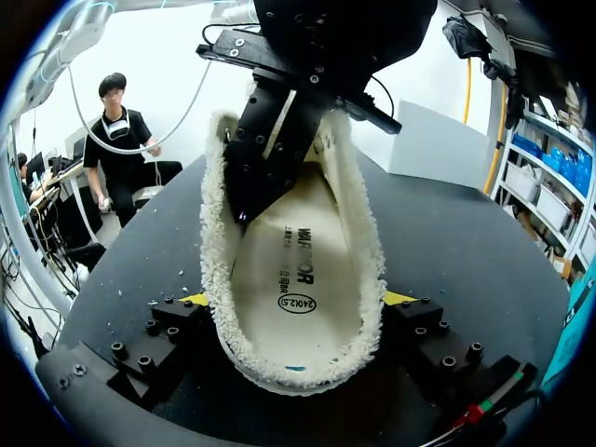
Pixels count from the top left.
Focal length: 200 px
Q: Which is at less depth: pixel (289, 303) or pixel (430, 156)? Use a full sentence.
A: In the comparison between pixel (289, 303) and pixel (430, 156), the closer to the camera is pixel (289, 303).
Q: Along the viewing direction, how far away is pixel (396, 72) (meters)? Use a full sentence.
A: Seen from the camera, pixel (396, 72) lies at a depth of 1.089 metres.
Q: What is the true 3D distance from pixel (156, 237) to pixel (396, 72) (meters)? Use a full sentence.
A: distance from pixel (156, 237) to pixel (396, 72) is roughly 1.783 metres
Q: Checking: how far is pixel (408, 234) from my camera right now (meters)? Use a full sentence.
A: Relative to the camera, pixel (408, 234) sits at a depth of 0.180 metres.
